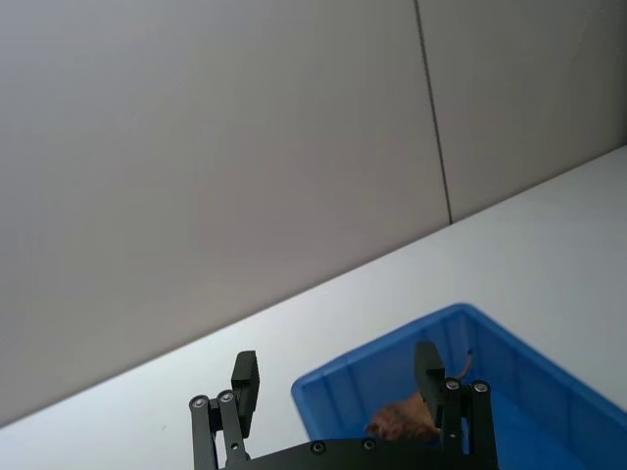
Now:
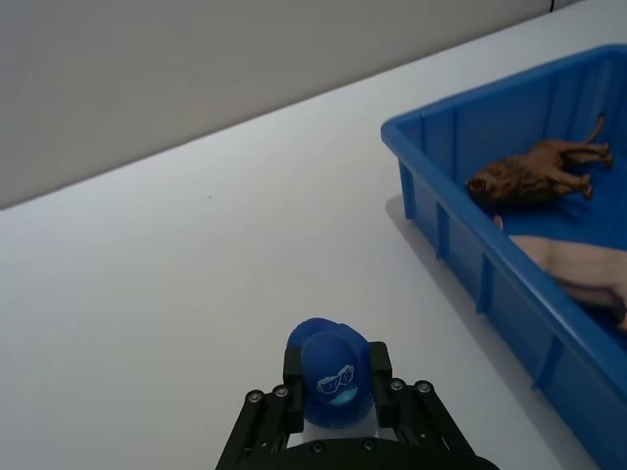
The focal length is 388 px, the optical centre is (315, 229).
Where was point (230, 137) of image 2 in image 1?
[190, 359]
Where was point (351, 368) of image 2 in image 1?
out of view
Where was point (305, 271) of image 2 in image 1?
out of view
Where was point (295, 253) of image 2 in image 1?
out of view
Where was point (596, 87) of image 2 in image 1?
[460, 331]
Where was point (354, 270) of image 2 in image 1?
out of view
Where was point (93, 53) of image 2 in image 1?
[77, 301]
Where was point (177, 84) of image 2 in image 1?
[147, 315]
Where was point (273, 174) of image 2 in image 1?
hidden
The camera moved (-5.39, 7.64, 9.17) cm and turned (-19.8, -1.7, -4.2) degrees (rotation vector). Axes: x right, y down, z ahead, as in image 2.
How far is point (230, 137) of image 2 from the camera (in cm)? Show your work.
Match in image 1: (190, 359)
Lens distortion: small
Without the rotation = (190, 359) rotated by (19.8, 1.7, 4.2) degrees = (204, 212)
Shift in y = 212 - 137 = 75 px
Pixels from centre = 212 - 229 = -17 px
Depth = (focal length * move down - pixels from centre * move ahead) / shift = (388 * 7.64 - (-17) * 9.17) / 75 = (2964.32 - (-155.89)) / 75 = 3120.21 / 75 = 41.6 cm
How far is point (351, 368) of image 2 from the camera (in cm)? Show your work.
Match in image 1: out of view, so can't triangulate
Depth: about 15.9 cm
